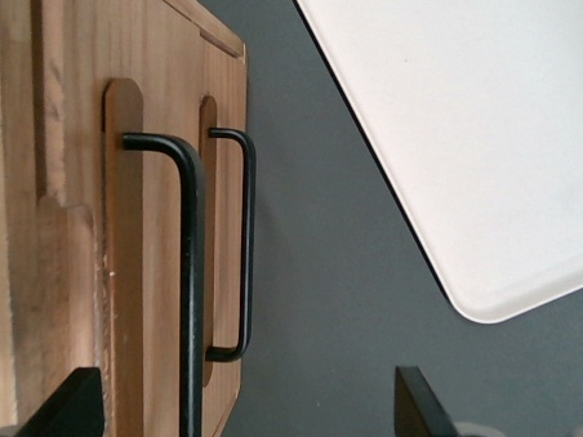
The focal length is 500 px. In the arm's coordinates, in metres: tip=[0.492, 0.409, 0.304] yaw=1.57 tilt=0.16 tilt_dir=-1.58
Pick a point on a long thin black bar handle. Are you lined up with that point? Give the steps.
Long thin black bar handle: pixel (192, 395)
Spot straight below the gripper: (319, 218)
Error right in the picture ≈ -0.032 m
Error up in the picture ≈ -0.031 m
Picture right, in the arm's axes = (cos(yaw), sin(yaw)) = (cos(1.57), sin(1.57)) = (0.001, 1.000)
Picture up, in the arm's axes = (-sin(yaw), cos(yaw)) = (-1.000, 0.001)
Move = error right × picture right + error up × picture up = -0.032 × (0.001, 1.000) + (-0.031) × (-1.000, 0.001) = (0.031, -0.032) m
Goal = tip + move = (0.492, 0.409) + (0.031, -0.032) = (0.523, 0.377) m
Length of the move = √(0.031² + (-0.032)²) = 0.045 m
Lined up (within 0.02 m)? 0.045 ≥ 0.02, so no
